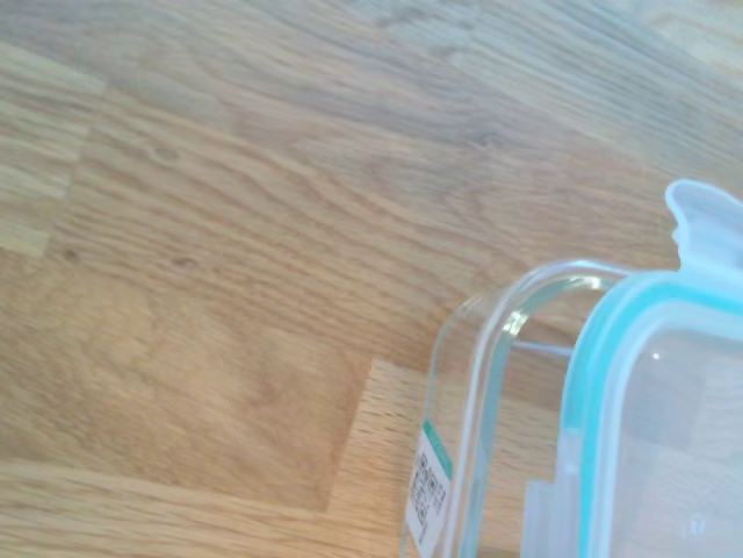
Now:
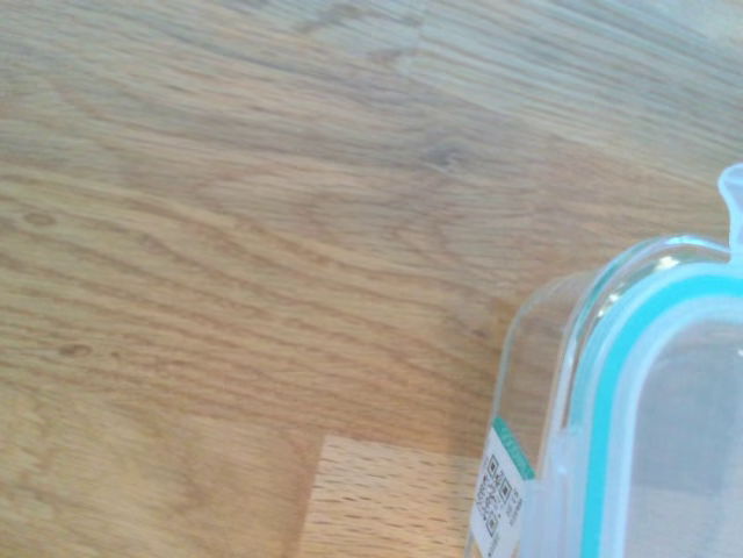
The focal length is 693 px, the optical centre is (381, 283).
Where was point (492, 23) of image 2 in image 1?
[529, 33]
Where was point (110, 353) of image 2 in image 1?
[212, 268]
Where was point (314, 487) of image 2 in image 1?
[361, 400]
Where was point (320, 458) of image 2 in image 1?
[368, 377]
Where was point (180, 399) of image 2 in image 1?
[262, 313]
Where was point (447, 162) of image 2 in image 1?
[486, 142]
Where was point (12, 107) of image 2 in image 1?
[154, 61]
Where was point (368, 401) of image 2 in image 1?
[409, 334]
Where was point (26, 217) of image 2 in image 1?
[157, 151]
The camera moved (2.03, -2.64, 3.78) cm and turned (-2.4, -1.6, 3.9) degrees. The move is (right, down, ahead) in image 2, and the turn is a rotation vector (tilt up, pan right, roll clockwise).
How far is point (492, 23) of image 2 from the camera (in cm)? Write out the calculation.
Match in image 1: (529, 33)
Lens distortion: small
Without the rotation = (529, 33) rotated by (2.4, 1.6, -3.9) degrees = (533, -12)
Parallax in x = 533 - 492 = 41 px
Pixels from centre = 533 - 381 = 152 px
Depth = (focal length * move right - pixels from centre * move ahead) / parallax = (693 * 2.03 - 152 * 3.78) / 41 = (1406.79 - 574.56) / 41 = 832.23 / 41 = 20.3 cm
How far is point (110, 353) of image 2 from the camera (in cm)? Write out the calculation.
Match in image 1: (212, 268)
Lens distortion: small
Without the rotation = (212, 268) rotated by (2.4, 1.6, -3.9) degrees = (231, 250)
Parallax in x = 231 - 110 = 121 px
Pixels from centre = 231 - 381 = -150 px
Depth = (focal length * move right - pixels from centre * move ahead) / parallax = (693 * 2.03 - (-150) * 3.78) / 121 = (1406.79 - (-567)) / 121 = 1973.79 / 121 = 16.3 cm
